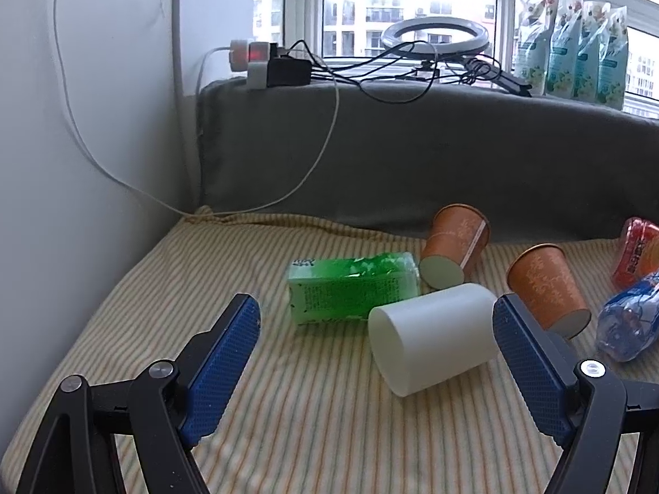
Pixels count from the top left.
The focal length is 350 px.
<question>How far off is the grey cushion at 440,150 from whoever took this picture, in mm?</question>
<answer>approx. 476 mm</answer>
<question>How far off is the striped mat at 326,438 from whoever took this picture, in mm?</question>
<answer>approx. 207 mm</answer>
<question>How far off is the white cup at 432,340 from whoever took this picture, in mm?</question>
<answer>approx. 225 mm</answer>
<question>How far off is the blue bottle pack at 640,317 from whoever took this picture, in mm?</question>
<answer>approx. 230 mm</answer>
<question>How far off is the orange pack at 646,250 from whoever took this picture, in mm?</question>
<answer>approx. 317 mm</answer>
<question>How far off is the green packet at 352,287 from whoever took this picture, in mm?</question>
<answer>approx. 298 mm</answer>
